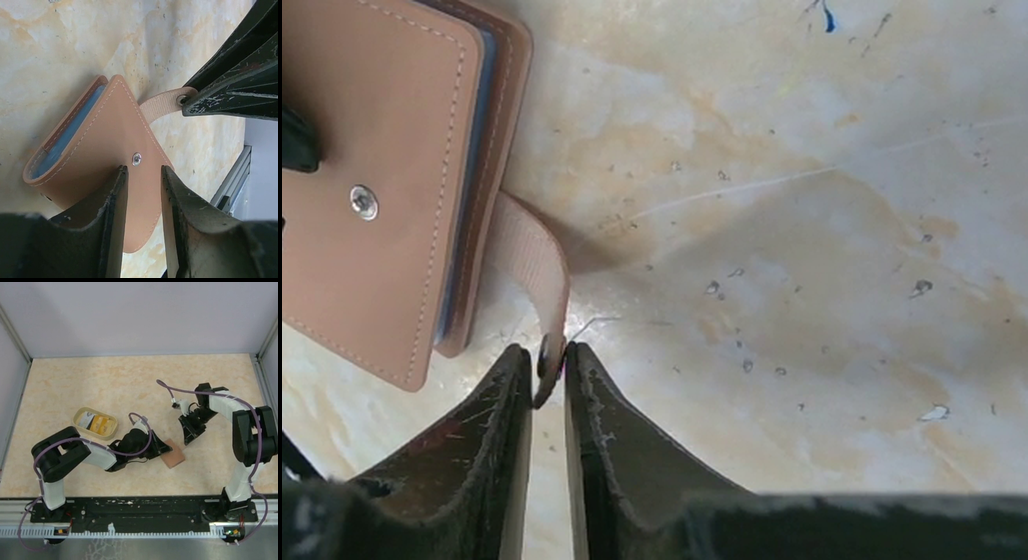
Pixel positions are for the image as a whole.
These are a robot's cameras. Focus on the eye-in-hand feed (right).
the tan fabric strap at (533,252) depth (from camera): 0.166 m
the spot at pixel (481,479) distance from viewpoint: 0.076 m
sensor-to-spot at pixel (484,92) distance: 0.137 m
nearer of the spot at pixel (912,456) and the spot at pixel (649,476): The spot at pixel (649,476)
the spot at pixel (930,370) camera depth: 0.144 m
